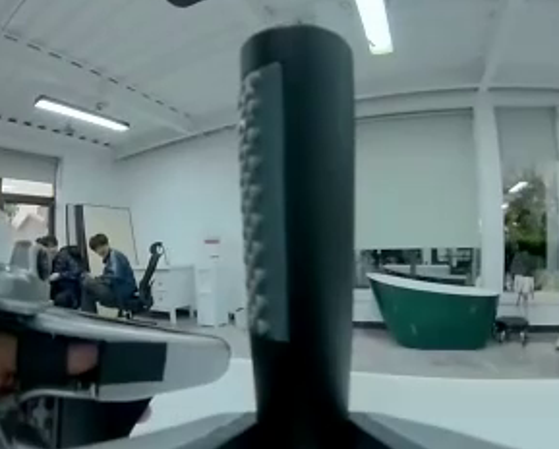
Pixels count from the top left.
Where in the image can you see the green tub? Not visible? Then just say N/A.
434,306
